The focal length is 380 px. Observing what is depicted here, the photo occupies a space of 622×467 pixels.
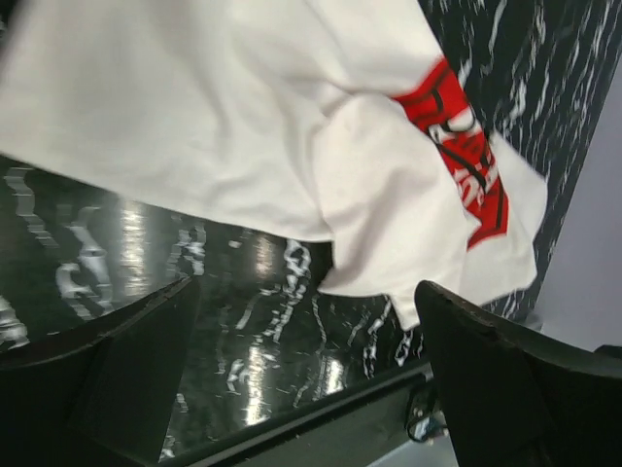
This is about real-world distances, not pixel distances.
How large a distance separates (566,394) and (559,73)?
567mm

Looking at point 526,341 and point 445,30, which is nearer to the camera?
point 526,341

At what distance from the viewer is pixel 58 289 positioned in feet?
0.77

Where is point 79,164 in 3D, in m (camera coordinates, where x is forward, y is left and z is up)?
(0.217, 0.135, 0.042)

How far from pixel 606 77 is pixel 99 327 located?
2.440 feet

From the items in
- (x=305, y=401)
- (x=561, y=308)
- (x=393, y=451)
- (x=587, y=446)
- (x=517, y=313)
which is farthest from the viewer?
(x=561, y=308)

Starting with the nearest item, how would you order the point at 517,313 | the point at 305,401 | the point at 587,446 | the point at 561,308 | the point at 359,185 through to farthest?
the point at 587,446 < the point at 359,185 < the point at 305,401 < the point at 517,313 < the point at 561,308

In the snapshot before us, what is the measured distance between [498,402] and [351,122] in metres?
0.24

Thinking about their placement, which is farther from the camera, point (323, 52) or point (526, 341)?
point (323, 52)

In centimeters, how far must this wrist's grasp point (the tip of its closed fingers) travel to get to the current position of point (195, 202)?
14.5

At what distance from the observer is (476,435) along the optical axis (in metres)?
0.10

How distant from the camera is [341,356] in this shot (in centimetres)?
42.1

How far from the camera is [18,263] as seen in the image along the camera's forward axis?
0.22m

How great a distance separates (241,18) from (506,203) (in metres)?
0.38

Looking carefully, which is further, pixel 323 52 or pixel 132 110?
pixel 323 52

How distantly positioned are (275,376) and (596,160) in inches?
25.60

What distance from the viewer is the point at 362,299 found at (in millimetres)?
408

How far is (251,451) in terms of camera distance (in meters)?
0.39

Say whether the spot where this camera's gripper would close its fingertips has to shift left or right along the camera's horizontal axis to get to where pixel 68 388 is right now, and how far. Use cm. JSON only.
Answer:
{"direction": "left", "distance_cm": 4.3}

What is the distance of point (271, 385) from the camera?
37.3 cm

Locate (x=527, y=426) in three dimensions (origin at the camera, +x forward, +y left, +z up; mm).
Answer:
(73, -42, -37)

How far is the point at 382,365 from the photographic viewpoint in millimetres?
477

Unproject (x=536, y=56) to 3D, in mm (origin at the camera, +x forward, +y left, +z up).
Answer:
(449, -269, 216)

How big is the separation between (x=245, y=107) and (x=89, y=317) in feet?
0.58

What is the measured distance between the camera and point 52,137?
0.672 ft

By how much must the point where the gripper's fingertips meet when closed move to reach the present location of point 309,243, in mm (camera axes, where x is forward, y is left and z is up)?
(191, 1, 13)

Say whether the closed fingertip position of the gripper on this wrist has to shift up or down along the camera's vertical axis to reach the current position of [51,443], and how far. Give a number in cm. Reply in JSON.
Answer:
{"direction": "down", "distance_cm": 1.8}
